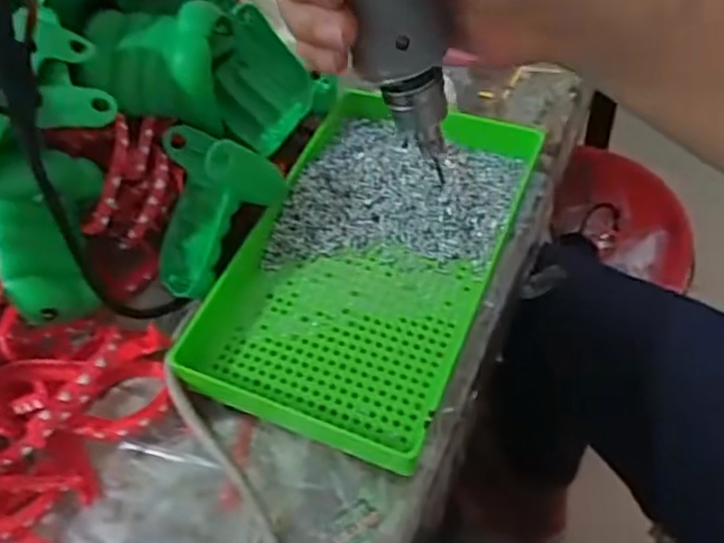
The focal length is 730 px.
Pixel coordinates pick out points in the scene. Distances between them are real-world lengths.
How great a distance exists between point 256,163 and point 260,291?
3.22 inches

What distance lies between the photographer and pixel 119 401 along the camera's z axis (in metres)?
0.443

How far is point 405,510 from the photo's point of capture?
385 millimetres

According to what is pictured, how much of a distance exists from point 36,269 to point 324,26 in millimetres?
261

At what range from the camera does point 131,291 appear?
48.2cm

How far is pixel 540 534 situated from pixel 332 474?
768 millimetres

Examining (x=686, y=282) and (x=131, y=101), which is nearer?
(x=131, y=101)

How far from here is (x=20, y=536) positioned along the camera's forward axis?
1.245 ft

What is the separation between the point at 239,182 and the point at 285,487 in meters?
0.175

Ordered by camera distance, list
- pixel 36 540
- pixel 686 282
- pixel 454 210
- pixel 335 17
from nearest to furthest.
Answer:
pixel 335 17 → pixel 36 540 → pixel 454 210 → pixel 686 282

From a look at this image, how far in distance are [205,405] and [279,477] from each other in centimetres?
6.3

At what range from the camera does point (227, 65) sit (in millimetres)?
540

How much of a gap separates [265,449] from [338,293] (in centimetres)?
10.5

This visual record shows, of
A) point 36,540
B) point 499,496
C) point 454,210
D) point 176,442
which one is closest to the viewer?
point 36,540

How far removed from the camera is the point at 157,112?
49.5 centimetres

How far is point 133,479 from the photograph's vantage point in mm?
412

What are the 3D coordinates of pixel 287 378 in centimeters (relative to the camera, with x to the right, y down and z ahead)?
(-4.3, 6.2, 42.5)

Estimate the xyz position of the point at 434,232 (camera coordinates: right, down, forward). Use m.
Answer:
(0.047, -0.025, 0.468)

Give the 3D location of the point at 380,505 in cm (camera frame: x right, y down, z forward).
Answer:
(1.0, 12.4, 38.8)

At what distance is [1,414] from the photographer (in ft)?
1.309

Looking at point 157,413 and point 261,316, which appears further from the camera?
point 261,316

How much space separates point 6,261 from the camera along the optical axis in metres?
0.404
